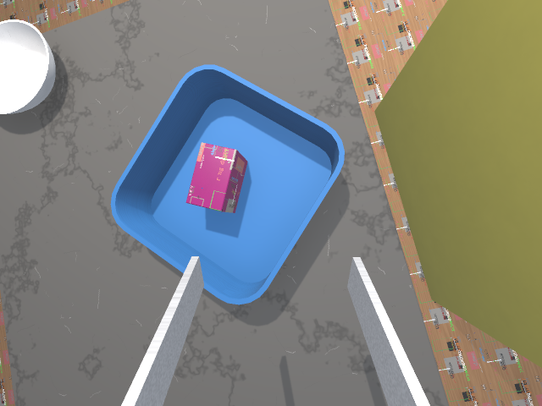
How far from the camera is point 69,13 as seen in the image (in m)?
1.36

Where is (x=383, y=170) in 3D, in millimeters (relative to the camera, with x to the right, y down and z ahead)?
(500, -145, 1086)

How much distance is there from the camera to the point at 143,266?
339mm

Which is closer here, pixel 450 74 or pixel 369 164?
pixel 369 164

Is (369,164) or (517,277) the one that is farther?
(517,277)

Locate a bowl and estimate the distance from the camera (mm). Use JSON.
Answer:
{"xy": [24, 67], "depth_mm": 384}

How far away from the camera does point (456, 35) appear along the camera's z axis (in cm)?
54.7

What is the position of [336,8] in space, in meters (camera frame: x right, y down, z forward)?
(0.314, -0.929, 1.165)

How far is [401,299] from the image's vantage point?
0.29 metres

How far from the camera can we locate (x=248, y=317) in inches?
12.42

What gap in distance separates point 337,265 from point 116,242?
0.31 meters

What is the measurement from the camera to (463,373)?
3.249 feet

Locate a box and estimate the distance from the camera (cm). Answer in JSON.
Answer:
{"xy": [217, 178], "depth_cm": 27.1}

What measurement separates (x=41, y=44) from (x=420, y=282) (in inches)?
51.85

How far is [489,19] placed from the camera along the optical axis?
462 mm

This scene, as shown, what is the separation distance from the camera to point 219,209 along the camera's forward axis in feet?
0.88

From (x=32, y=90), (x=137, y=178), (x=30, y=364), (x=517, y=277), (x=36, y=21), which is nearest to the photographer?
(x=137, y=178)

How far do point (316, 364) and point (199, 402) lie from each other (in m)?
0.16

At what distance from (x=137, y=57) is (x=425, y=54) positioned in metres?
0.72

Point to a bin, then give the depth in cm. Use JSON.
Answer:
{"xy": [267, 193], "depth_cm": 32.0}
